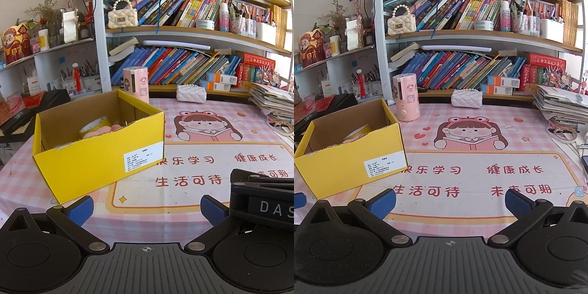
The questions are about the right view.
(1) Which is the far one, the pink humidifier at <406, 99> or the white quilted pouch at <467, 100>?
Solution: The white quilted pouch
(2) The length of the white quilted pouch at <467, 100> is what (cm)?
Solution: 12.1 centimetres
